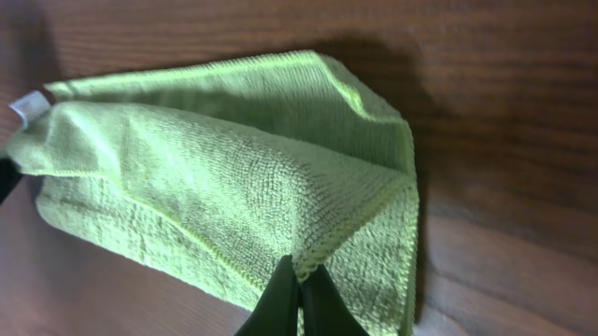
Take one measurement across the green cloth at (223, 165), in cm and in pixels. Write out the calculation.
Physical size: about 13.2 cm
Edge pixels: (199, 286), (246, 59)
Apparent size = sqrt((246 - 199)^2 + (286 - 59)^2) = 232 px
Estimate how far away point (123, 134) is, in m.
0.189
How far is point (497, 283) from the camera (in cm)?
11.0
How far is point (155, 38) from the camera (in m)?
0.187
